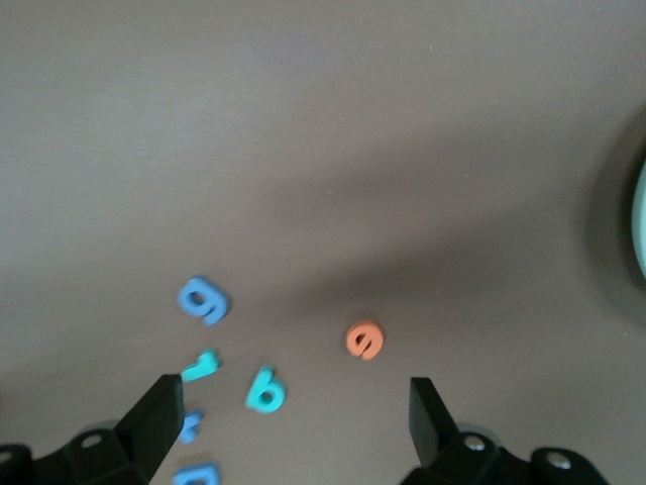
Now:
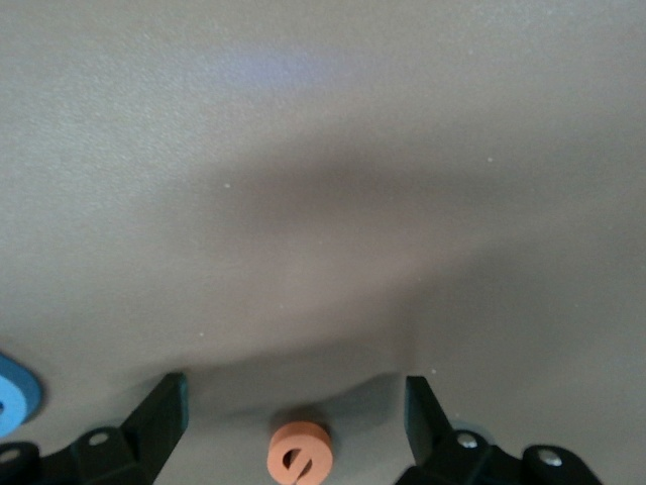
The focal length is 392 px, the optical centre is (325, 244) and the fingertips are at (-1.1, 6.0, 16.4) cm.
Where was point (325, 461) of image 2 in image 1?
[378, 341]
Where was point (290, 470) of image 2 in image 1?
[359, 346]
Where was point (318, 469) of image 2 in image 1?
[374, 346]
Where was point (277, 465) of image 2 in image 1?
[352, 342]
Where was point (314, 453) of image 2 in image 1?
[372, 336]
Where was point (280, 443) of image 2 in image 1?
[354, 330]
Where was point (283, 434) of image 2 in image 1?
[355, 326]
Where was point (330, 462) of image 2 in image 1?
[381, 342]
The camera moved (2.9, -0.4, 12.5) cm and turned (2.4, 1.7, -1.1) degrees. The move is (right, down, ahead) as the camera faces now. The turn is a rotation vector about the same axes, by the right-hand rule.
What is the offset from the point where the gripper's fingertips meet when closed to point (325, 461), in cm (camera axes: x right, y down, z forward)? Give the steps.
Match in image 1: (378, 341)
Lens distortion: small
Without the rotation = (378, 341) rotated by (-2.4, -1.7, 1.1) degrees = (365, 359)
Shift in y = 359 - 461 = -102 px
Pixels from centre = 359 - 244 = 115 px
Depth = (focal length * move down - pixels from centre * move ahead) / shift = (392 * (-0.4) - 115 * 12.5) / (-102) = (-156.8 - 1437.5) / (-102) = -1594.3 / (-102) = 15.6 cm
Right of the camera = (x - centre x) * depth / focal length = (325 - 325) * 15.6 / 392 = 0.0 cm
Down from the camera = (y - centre y) * depth / focal length = (461 - 244) * 15.6 / 392 = 8.6 cm
From the fingertips = (right, down, depth) - fingertips = (0.0, 8.6, 15.6) - (-1.1, 6.0, 16.4) = (1.1, 2.6, -0.8) cm
If I closed now, would that point be between the fingertips? no
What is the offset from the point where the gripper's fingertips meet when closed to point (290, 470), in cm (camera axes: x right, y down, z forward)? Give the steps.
Match in image 1: (359, 346)
Lens distortion: small
Without the rotation = (359, 346) rotated by (-2.4, -1.7, 1.1) degrees = (346, 364)
Shift in y = 364 - 470 = -106 px
Pixels from centre = 364 - 244 = 120 px
Depth = (focal length * move down - pixels from centre * move ahead) / shift = (392 * (-0.4) - 120 * 12.5) / (-106) = (-156.8 - 1500) / (-106) = -1656.8 / (-106) = 15.6 cm
Right of the camera = (x - centre x) * depth / focal length = (290 - 325) * 15.6 / 392 = -1.4 cm
Down from the camera = (y - centre y) * depth / focal length = (470 - 244) * 15.6 / 392 = 9.0 cm
From the fingertips = (right, down, depth) - fingertips = (-1.4, 9.0, 15.6) - (-1.1, 6.0, 16.4) = (-0.3, 3.0, -0.8) cm
If I closed now, would that point be between the fingertips? no
